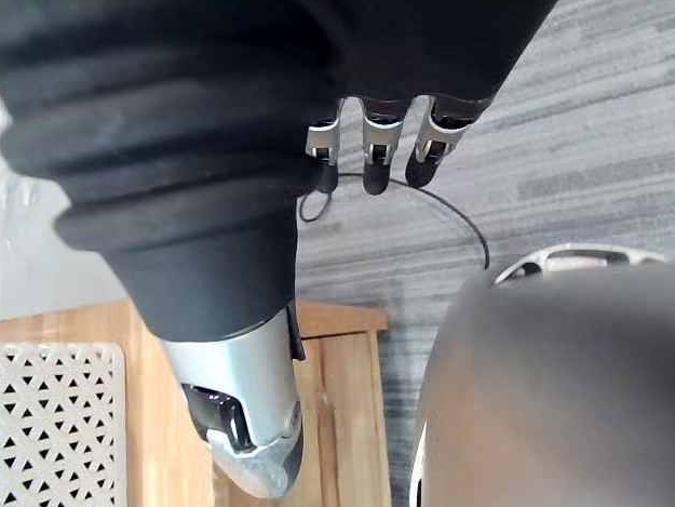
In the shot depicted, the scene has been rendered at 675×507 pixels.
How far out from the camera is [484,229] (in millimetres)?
542

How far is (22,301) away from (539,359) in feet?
2.409

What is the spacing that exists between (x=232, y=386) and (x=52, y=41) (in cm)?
6.8

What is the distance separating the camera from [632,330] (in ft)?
0.277

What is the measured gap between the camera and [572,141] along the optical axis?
0.519m

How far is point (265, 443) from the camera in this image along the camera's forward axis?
3.40 inches

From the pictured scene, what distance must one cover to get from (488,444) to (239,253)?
0.078 meters

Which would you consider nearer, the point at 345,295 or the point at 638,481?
the point at 638,481

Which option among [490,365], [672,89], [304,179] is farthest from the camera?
[672,89]

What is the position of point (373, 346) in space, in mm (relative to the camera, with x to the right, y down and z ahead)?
(54, 143, 497)

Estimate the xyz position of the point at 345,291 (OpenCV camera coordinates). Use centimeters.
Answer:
(1.4, 7.2, 62.3)

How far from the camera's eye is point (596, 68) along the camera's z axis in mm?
528

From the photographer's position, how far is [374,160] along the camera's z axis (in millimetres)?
163

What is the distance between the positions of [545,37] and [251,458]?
0.740 m

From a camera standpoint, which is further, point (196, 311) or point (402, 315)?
point (402, 315)

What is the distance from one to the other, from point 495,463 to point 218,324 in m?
0.075

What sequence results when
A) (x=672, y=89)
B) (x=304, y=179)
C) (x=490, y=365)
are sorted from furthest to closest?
(x=672, y=89)
(x=490, y=365)
(x=304, y=179)

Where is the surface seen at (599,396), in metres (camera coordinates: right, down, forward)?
(0.060, 0.033, 0.075)

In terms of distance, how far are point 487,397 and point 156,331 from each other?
86 millimetres

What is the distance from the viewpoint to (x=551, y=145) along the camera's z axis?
0.530 metres

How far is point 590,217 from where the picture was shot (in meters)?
0.487

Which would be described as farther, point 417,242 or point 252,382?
point 417,242

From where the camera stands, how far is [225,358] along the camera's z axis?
0.071 metres
